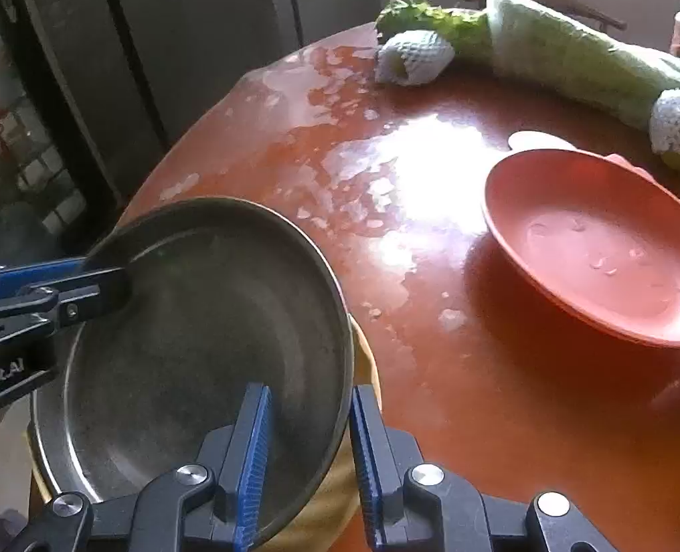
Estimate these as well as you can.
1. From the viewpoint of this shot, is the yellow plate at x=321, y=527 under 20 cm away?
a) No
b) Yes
b) Yes
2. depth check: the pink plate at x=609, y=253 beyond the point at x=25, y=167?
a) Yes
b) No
b) No
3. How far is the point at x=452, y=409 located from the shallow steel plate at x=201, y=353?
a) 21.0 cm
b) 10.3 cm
b) 10.3 cm
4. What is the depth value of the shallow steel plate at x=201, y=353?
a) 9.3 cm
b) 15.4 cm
b) 15.4 cm
